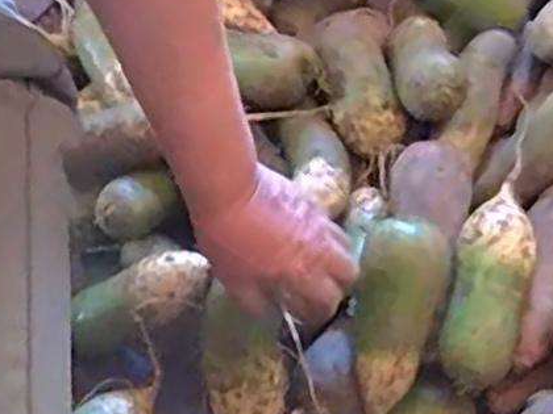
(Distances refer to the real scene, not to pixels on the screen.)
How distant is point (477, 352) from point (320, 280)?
14.0 centimetres

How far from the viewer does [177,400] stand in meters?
0.639

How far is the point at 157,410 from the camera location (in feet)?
2.102

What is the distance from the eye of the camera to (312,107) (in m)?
0.735

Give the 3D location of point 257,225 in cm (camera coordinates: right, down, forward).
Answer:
(-1.2, 1.2, 47.5)

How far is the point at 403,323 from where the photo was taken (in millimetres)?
580

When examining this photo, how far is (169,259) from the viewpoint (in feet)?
2.052

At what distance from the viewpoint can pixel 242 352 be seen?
1.908 ft

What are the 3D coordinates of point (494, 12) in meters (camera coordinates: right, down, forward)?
(0.212, -0.188, 0.815)

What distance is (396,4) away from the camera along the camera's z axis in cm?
84.7

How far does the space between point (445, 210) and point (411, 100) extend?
0.114m

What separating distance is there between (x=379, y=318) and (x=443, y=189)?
0.403ft

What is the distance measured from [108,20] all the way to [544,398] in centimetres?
39.7

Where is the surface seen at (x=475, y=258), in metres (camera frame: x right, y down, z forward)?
(0.147, 0.039, 0.598)

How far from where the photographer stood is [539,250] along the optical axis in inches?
24.37

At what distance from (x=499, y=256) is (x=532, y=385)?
0.349 ft

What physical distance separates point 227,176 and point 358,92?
294 millimetres

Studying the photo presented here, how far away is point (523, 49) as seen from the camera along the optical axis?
2.623 feet
